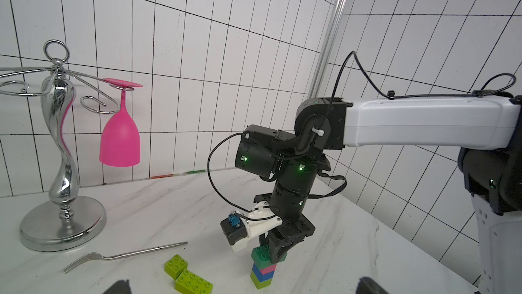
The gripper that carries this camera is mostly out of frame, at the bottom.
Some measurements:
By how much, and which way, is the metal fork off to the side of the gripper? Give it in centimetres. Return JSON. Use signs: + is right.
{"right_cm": -27.4}
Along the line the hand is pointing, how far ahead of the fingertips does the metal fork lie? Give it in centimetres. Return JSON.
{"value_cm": 24.3}
